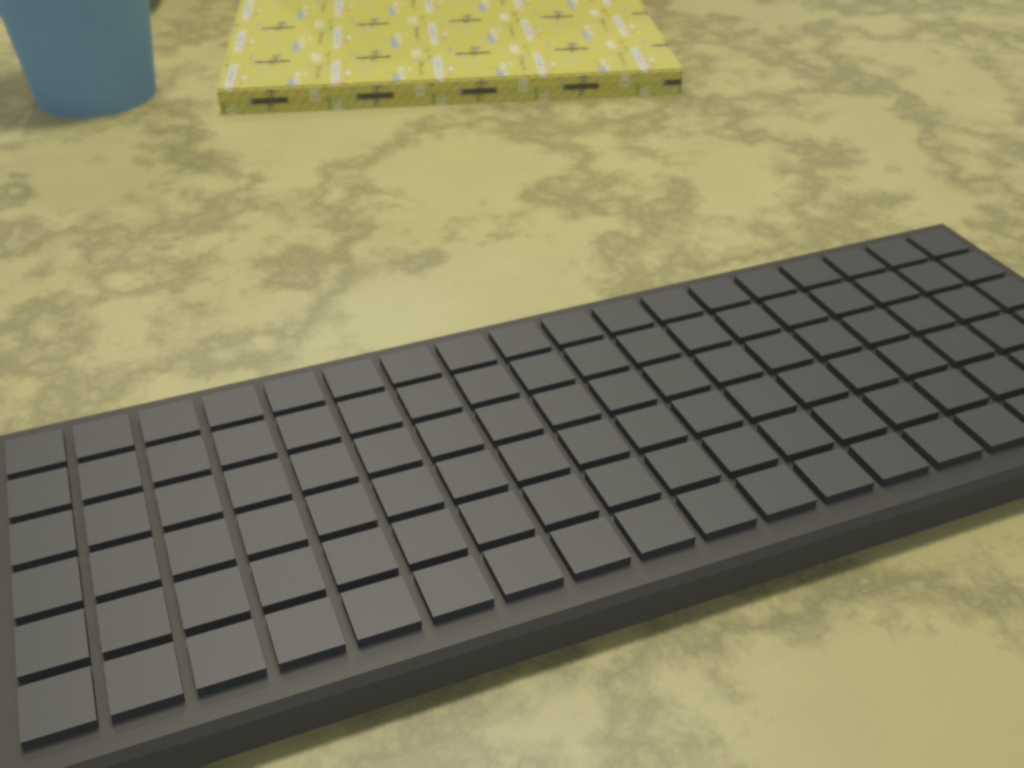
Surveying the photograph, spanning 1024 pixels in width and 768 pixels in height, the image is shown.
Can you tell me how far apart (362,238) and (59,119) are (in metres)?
0.206

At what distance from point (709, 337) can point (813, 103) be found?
254mm

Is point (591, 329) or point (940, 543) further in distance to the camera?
point (591, 329)

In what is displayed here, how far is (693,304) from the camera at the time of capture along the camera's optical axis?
0.380 meters

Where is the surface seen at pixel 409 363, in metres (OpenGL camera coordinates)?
(-0.033, 0.007, -0.352)

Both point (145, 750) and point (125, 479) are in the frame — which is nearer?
point (145, 750)

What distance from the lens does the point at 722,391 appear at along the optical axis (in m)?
0.345

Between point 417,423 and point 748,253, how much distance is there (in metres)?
0.178

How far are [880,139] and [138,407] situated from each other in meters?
0.371

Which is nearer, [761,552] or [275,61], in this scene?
[761,552]

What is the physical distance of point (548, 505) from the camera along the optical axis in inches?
11.76

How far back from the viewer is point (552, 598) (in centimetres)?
27.6

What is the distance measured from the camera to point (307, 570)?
0.280 meters

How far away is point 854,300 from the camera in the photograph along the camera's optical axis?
1.251 feet

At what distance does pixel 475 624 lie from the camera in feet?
0.883

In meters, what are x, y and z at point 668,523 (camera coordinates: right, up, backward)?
(0.042, -0.037, -0.293)

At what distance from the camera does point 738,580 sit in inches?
11.46

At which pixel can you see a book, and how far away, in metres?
(439, 54), 0.583 metres
